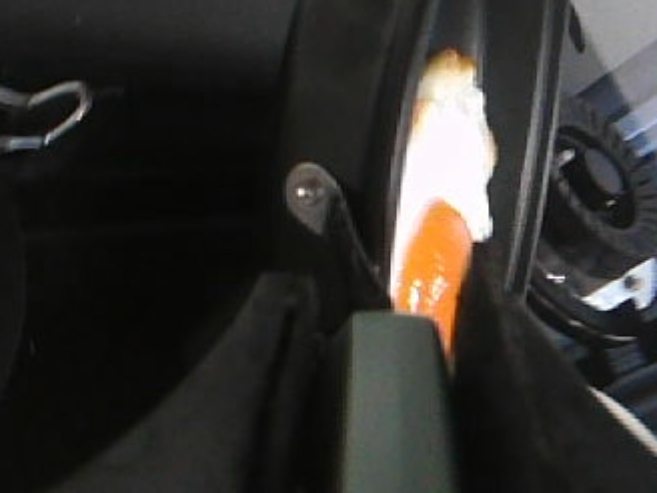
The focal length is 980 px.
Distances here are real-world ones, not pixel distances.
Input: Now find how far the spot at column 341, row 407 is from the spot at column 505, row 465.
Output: 0.017 metres.
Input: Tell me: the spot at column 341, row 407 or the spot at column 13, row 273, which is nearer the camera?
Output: The spot at column 341, row 407.
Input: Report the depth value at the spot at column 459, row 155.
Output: 0.232 metres.
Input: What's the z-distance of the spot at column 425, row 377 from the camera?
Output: 0.100 metres.
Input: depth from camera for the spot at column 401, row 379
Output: 0.099 metres.
